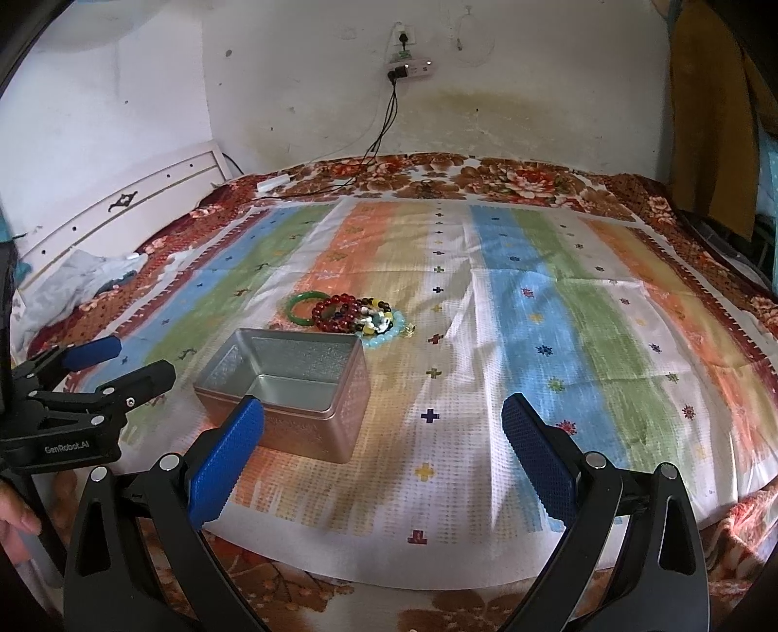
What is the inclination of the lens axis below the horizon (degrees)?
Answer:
37
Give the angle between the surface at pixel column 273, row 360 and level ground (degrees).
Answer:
86
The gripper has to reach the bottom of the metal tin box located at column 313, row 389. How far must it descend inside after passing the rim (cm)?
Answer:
7
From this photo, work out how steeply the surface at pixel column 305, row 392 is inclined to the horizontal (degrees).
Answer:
4
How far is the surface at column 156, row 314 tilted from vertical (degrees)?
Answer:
90
